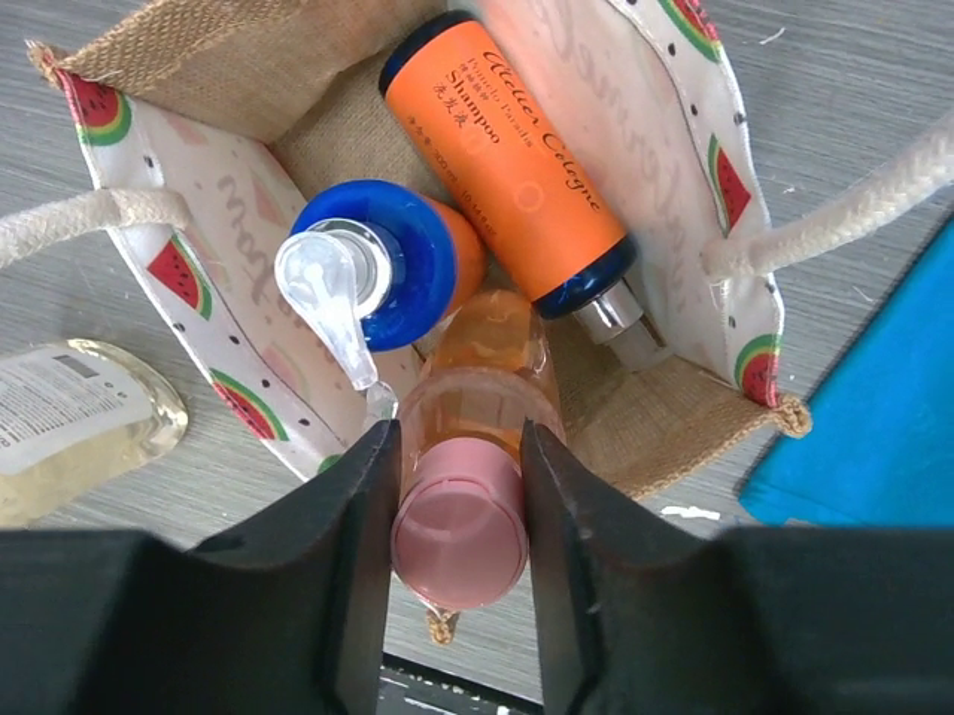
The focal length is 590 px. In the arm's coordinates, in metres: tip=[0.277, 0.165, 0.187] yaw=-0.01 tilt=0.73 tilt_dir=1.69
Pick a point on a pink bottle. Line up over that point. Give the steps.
Pink bottle: pixel (458, 536)
Where the gripper would land: (460, 434)
Error right in the image ≈ 0.004 m
Error up in the image ≈ -0.011 m
Image right, in the arm's axes = (cos(yaw), sin(yaw)) = (cos(-0.01), sin(-0.01)) = (1.000, -0.010)
Image up, in the arm's axes = (-sin(yaw), cos(yaw)) = (0.010, 1.000)
Move = error right · image right + error up · image up = 0.004 · (1.000, -0.010) + (-0.011) · (0.010, 1.000) = (0.004, -0.011) m
New position = tip + move = (0.277, 0.165) + (0.004, -0.011) = (0.281, 0.154) m
Length of the move = √(0.004² + (-0.011)²) = 0.012 m
Lined up before moving (within 0.02 m)? 0.012 < 0.02, so yes
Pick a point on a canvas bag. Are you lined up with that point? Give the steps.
Canvas bag: pixel (219, 81)
Where the gripper would land: (460, 434)
Error right in the image ≈ -0.097 m
Error up in the image ≈ 0.110 m
Image right, in the arm's axes = (cos(yaw), sin(yaw)) = (cos(-0.01), sin(-0.01)) = (1.000, -0.010)
Image up, in the arm's axes = (-sin(yaw), cos(yaw)) = (0.010, 1.000)
Move = error right · image right + error up · image up = -0.097 · (1.000, -0.010) + 0.110 · (0.010, 1.000) = (-0.096, 0.111) m
New position = tip + move = (0.277, 0.165) + (-0.096, 0.111) = (0.181, 0.276) m
Length of the move = √((-0.096)² + 0.111²) = 0.147 m
Lined up (within 0.02 m)? 0.147 ≥ 0.02, so no
